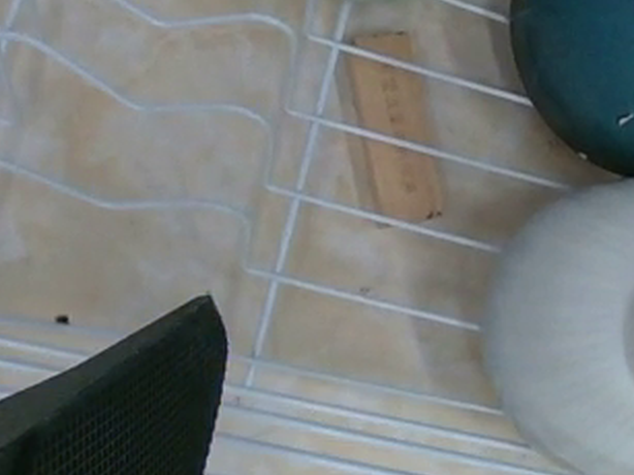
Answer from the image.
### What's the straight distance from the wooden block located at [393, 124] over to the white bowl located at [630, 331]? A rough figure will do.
Approximately 127 millimetres.

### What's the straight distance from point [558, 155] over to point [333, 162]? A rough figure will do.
Approximately 95 millimetres.

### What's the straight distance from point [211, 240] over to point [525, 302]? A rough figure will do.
Approximately 125 millimetres.

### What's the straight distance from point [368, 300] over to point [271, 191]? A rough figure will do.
Approximately 58 millimetres.

